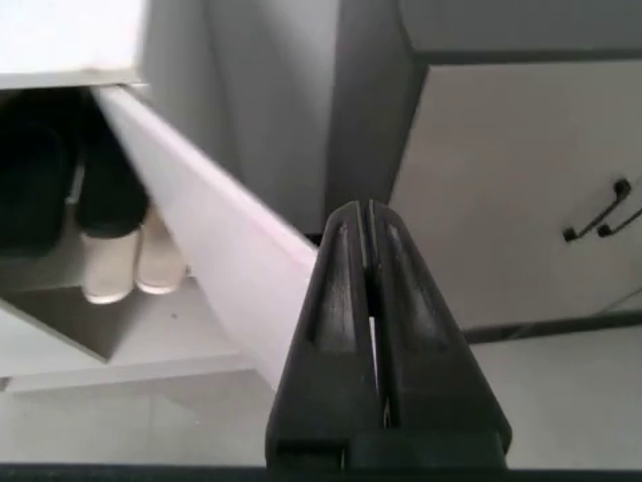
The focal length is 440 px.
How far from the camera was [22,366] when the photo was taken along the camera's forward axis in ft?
2.638

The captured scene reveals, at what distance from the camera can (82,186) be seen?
0.492m

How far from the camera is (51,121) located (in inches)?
19.72

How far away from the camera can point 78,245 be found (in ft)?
2.396

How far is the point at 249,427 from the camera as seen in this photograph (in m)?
0.954

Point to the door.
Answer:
(216, 255)

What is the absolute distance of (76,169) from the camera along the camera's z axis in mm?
523

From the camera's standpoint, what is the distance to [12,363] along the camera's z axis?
782mm
